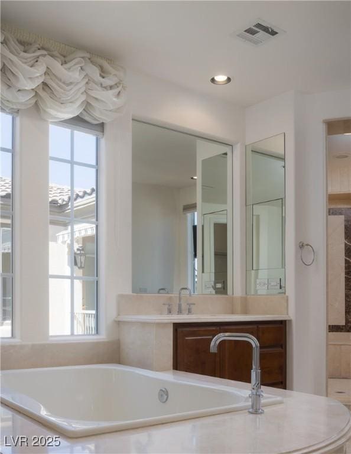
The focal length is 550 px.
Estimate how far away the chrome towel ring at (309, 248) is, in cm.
417.2
